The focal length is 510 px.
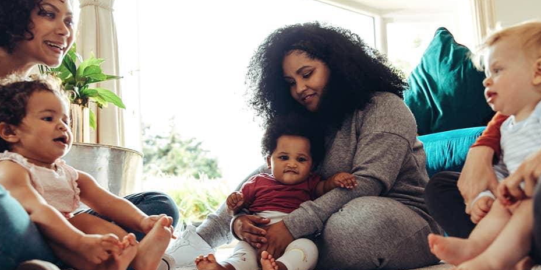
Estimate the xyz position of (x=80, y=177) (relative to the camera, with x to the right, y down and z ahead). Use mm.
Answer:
(-479, 107, 1322)

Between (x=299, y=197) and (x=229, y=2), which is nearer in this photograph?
(x=299, y=197)

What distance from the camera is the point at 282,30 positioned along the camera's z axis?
1756 millimetres

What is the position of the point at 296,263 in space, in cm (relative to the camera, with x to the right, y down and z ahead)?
(7, 34, 134)

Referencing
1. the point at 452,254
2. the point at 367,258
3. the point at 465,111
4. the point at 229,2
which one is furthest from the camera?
the point at 229,2

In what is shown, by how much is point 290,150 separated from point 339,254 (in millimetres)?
358

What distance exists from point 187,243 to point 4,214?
89 cm

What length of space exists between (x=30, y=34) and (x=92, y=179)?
0.41 meters

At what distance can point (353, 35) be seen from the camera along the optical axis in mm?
1792

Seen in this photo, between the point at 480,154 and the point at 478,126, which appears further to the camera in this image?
the point at 478,126

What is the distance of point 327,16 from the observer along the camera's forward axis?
410cm

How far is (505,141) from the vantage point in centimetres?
100

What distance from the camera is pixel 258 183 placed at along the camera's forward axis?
5.31ft

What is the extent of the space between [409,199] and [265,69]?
66cm

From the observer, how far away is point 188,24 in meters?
3.74

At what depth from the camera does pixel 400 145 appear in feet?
4.82

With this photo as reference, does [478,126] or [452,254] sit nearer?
[452,254]

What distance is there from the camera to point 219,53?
3919mm

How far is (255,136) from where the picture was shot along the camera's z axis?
3.86m

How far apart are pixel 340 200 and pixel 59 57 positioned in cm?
86

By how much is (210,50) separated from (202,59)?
91 mm

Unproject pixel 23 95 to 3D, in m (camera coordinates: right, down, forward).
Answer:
(-0.56, -0.09, 1.20)

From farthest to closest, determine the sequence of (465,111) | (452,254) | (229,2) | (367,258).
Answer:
1. (229,2)
2. (465,111)
3. (367,258)
4. (452,254)
